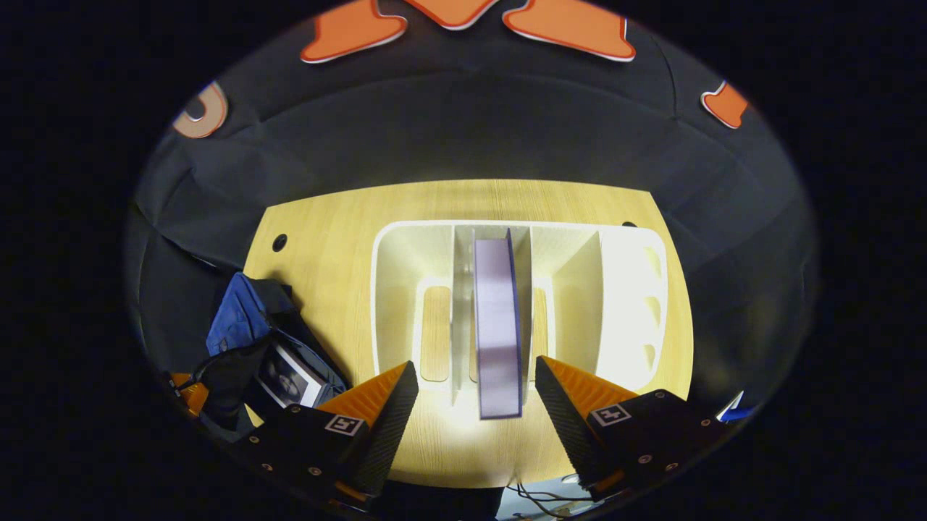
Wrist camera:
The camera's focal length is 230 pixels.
Q: the white book near 494,261 how wide
Give it in centimeters. Round it. Write numbers in words.
A: three centimetres
